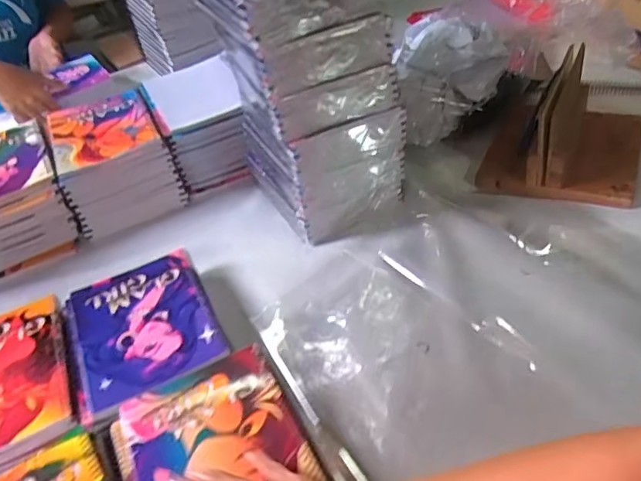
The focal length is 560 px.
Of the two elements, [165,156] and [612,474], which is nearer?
[612,474]

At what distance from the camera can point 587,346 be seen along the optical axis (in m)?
0.567

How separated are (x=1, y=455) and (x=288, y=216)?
0.429 meters

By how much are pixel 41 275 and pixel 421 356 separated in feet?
1.792

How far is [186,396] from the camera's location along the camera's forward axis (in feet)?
1.815

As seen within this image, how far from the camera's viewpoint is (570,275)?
639 millimetres

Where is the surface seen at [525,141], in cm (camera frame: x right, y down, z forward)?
(29.4, -14.2, 79.6)

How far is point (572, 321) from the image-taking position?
59.1cm

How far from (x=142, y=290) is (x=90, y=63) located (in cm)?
65.7

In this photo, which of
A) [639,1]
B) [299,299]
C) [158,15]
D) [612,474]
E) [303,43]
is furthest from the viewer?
[158,15]

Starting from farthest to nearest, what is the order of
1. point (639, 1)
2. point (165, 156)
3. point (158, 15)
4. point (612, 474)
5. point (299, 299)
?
point (158, 15), point (639, 1), point (165, 156), point (299, 299), point (612, 474)

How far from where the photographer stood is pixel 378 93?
645 millimetres

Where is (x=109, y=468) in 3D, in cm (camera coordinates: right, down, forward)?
(-19.2, 20.7, 51.1)

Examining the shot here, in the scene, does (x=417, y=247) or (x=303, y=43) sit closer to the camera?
(x=303, y=43)

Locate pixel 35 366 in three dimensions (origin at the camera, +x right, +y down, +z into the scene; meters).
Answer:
(-0.309, 0.137, 0.610)

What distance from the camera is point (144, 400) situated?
55.8 centimetres

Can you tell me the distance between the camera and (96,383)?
1.913 feet

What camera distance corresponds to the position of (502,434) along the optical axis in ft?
1.730

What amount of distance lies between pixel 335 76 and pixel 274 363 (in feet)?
1.041

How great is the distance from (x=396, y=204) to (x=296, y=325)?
23.7cm

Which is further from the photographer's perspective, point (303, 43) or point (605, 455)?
point (303, 43)

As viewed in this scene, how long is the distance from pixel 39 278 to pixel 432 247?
549 millimetres

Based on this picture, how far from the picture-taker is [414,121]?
84.0cm
